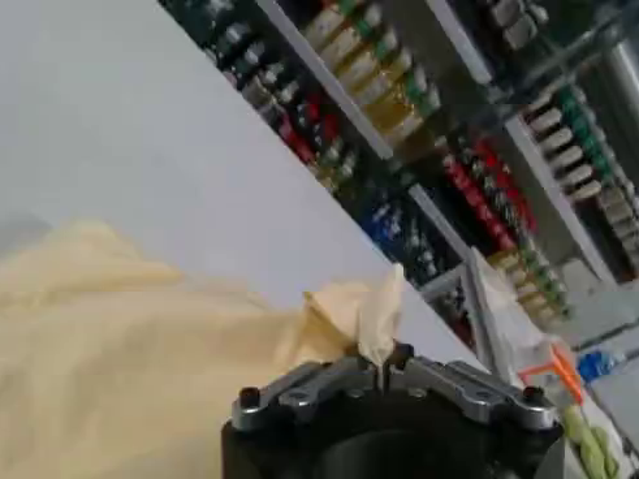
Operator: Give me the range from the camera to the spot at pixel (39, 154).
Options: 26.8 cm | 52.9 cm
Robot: 26.8 cm
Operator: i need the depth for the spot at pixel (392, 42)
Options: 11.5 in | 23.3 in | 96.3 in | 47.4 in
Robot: 47.4 in
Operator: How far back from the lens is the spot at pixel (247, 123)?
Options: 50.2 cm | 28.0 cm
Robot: 50.2 cm
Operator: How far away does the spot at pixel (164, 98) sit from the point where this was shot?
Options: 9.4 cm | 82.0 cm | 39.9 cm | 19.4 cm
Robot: 39.9 cm
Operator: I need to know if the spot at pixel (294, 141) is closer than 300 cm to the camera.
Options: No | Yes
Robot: Yes
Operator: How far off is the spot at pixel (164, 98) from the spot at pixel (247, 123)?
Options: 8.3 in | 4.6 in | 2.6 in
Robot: 4.6 in
